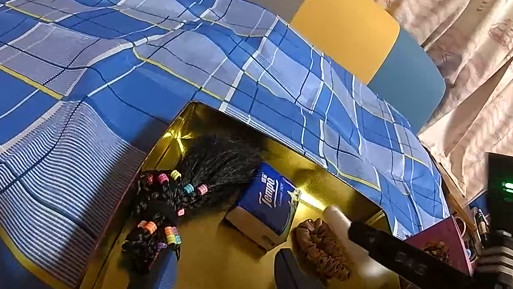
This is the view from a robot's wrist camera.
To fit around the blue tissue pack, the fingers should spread 5.1 centimetres.
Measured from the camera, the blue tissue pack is 21.6 centimetres away.
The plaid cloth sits 21.2 centimetres from the camera.
